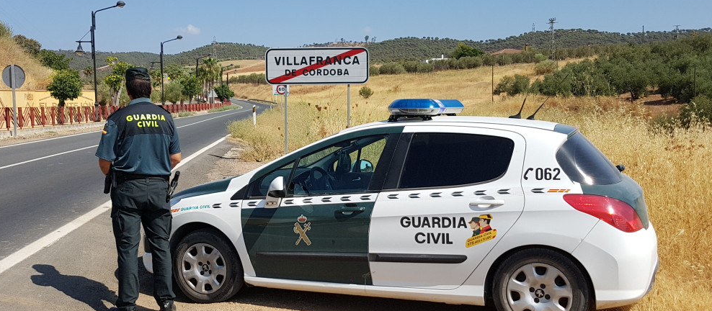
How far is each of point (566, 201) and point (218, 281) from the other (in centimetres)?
264

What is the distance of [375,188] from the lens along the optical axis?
4409 mm

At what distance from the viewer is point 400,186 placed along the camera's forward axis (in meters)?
4.36

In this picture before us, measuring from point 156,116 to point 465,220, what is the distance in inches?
91.3

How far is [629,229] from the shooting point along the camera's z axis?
12.8 feet

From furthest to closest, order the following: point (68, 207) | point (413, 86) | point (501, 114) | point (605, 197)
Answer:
point (413, 86) > point (501, 114) > point (68, 207) > point (605, 197)

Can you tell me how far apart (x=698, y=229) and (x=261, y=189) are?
13.2 ft

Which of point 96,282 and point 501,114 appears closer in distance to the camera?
point 96,282

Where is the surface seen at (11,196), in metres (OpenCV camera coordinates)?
(-5.29, 0.64, 9.37)

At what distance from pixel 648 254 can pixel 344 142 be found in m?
2.20

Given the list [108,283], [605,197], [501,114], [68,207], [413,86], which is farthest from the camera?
[413,86]

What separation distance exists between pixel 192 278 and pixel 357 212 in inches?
58.1

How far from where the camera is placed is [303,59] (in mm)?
10942

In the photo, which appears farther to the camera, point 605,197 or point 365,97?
point 365,97

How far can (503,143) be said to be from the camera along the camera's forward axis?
4.27 metres

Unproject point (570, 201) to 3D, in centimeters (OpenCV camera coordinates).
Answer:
(137, 29, 396)

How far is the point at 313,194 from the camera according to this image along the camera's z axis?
4.57 m

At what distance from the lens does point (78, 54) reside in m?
38.1

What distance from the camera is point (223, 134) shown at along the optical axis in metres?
25.5

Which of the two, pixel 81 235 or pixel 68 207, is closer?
pixel 81 235

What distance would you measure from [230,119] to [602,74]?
23.1 metres

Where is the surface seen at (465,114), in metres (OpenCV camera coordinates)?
(5.47, -2.07, 30.82)

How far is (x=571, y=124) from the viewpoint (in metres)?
12.9
